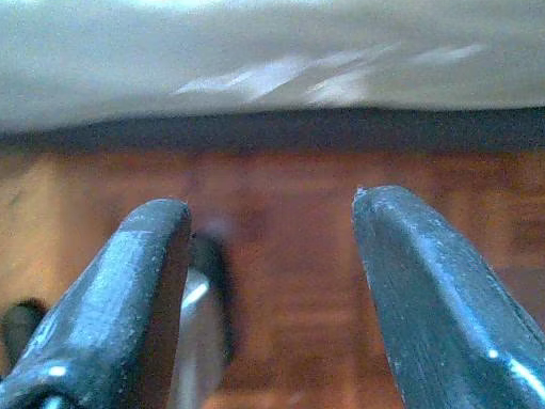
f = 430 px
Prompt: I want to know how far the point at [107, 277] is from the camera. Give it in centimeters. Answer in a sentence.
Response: The point at [107, 277] sits 6.4 cm from the camera.

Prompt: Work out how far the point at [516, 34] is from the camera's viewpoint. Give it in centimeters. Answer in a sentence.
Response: The point at [516, 34] is at a depth of 27.5 cm.

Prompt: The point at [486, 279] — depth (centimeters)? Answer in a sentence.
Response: The point at [486, 279] lies at roughly 6.3 cm from the camera.

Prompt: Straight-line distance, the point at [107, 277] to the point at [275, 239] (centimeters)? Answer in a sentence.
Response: From the point at [107, 277] to the point at [275, 239] it is 60.8 cm.

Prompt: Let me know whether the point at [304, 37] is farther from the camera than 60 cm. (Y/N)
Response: N.

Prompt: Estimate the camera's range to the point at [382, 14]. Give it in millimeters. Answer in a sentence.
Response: The estimated depth of the point at [382, 14] from the camera is 251 mm.

